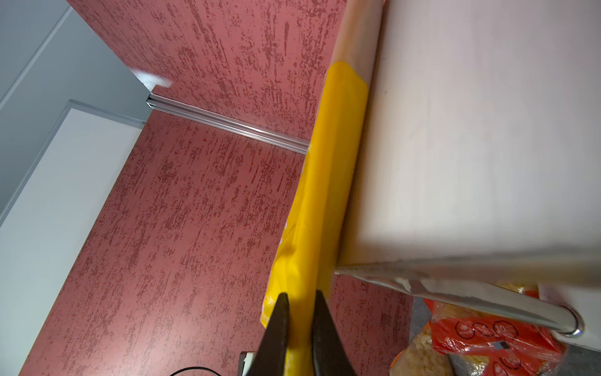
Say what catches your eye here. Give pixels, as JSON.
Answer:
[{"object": "yellow pack", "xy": [324, 195]}]

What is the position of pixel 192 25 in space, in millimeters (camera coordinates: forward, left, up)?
(400, 197, 278)

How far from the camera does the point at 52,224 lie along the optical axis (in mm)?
627

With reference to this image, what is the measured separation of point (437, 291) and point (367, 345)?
0.494 m

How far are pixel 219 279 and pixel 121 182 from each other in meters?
0.420

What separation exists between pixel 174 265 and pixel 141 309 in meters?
0.129

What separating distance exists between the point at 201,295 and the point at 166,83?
1.904 feet

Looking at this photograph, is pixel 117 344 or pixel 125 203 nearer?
pixel 117 344

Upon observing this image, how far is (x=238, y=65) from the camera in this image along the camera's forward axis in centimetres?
46.7

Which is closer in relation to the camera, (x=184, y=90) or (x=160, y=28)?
(x=160, y=28)

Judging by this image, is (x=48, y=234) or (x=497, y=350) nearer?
(x=497, y=350)

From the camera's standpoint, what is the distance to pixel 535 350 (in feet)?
0.784

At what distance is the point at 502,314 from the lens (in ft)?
0.739

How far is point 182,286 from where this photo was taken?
0.600 metres

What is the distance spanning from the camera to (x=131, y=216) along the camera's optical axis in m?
0.638

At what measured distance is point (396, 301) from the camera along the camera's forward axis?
63.1 centimetres

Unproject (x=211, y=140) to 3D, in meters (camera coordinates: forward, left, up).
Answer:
(0.717, 0.290, 0.133)

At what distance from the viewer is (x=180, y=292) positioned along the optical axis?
59.6cm
